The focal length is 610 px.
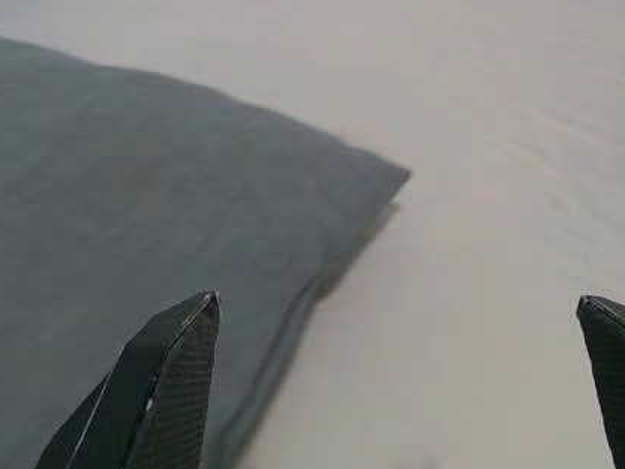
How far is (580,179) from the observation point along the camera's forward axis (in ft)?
1.265

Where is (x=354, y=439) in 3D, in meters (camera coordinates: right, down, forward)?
(0.018, 0.086, 0.254)

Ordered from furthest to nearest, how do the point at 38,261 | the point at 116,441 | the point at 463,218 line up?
the point at 463,218 > the point at 38,261 > the point at 116,441

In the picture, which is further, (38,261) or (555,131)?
(555,131)

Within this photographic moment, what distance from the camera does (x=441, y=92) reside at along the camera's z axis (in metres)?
0.466

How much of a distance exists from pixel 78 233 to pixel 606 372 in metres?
0.224

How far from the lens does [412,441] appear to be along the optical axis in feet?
0.834

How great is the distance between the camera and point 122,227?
0.271m

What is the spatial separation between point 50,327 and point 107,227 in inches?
2.12

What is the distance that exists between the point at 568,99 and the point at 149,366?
1.474 feet

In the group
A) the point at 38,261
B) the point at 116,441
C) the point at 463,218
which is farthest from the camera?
the point at 463,218

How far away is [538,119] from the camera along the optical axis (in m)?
0.439

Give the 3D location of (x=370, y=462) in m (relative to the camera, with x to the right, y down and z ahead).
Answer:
(0.024, 0.093, 0.247)

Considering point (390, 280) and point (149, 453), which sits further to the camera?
point (390, 280)

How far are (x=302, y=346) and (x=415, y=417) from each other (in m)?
0.060

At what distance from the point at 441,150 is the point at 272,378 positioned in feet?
0.701

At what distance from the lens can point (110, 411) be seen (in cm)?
7.8

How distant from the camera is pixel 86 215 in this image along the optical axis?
27.2cm

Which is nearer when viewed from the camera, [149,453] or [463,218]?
[149,453]

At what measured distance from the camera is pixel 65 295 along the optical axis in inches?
9.54

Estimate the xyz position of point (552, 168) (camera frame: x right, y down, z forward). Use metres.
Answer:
(0.159, -0.044, 0.394)

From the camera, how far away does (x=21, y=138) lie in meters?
0.299

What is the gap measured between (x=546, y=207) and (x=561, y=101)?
13.4 centimetres
